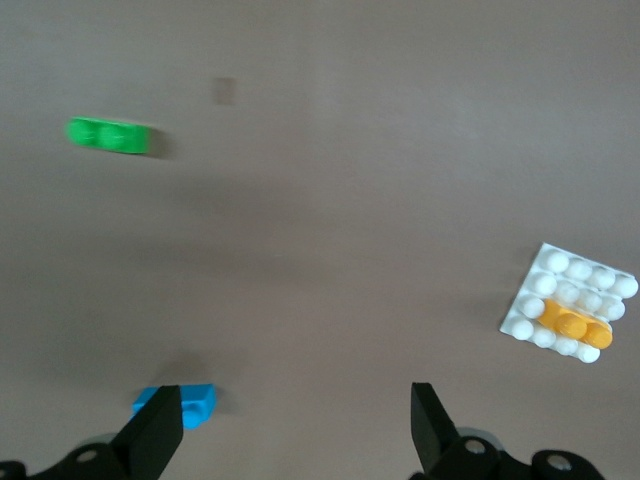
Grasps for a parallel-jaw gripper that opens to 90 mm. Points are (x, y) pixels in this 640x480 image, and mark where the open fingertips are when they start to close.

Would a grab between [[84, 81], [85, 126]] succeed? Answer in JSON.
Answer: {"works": false, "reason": "finger_hits_object"}

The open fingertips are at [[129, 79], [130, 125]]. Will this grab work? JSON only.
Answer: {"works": false, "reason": "finger_hits_object"}

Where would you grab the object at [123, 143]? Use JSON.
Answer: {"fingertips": [[112, 112], [112, 158]]}

